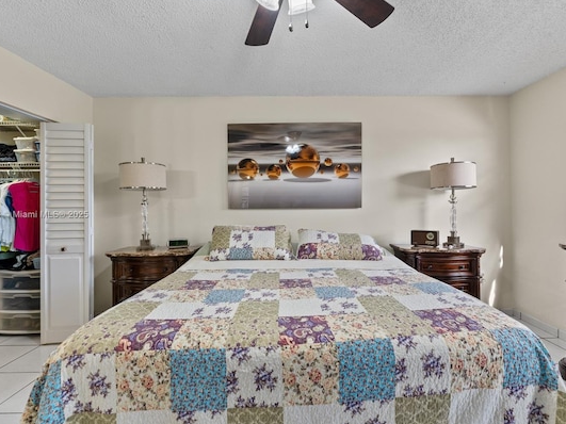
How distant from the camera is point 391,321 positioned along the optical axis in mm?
1272

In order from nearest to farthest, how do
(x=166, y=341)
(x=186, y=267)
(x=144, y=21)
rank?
(x=166, y=341) → (x=144, y=21) → (x=186, y=267)

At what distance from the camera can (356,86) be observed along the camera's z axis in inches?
120

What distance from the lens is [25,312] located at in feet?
10.2

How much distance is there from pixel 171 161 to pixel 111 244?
3.68 ft

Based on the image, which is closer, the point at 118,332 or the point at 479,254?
the point at 118,332

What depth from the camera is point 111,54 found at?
248 centimetres

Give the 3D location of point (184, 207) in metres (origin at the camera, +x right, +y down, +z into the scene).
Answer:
(-1.07, -0.05, 3.36)

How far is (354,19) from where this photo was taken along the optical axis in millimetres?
1991

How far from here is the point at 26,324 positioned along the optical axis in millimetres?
3113

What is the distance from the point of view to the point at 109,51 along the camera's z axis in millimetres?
2428

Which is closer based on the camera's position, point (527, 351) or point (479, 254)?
point (527, 351)

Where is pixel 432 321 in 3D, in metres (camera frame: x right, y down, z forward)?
(0.64, 0.47, 1.26)

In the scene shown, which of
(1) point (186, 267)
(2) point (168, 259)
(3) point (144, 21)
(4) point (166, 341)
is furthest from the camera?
(2) point (168, 259)

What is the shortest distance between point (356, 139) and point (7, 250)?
3757mm

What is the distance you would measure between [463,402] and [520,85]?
10.7 ft

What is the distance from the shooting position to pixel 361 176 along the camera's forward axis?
3.31 m

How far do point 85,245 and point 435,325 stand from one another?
3020 millimetres

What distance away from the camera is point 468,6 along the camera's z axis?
1.84 metres

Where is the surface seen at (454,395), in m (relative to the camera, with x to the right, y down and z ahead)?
(0.65, 0.69, 1.11)

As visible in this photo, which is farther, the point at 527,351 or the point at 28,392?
the point at 28,392

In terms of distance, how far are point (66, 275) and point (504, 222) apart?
453 cm

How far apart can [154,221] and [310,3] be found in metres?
2.62
